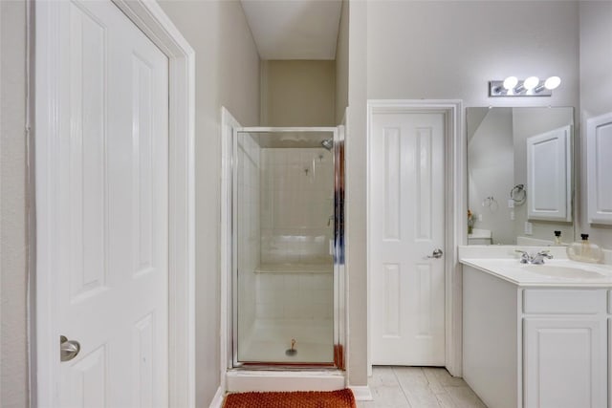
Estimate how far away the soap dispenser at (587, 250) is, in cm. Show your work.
Opposite edges: (566, 251), (603, 251)
Actual span ≈ 26.1 cm
Apparent span = 603 − 566 = 37 px
Focal length ≈ 300 px
Depth = focal length × actual span ÷ apparent span = 300 × 26.1 ÷ 37 = 211.6 cm
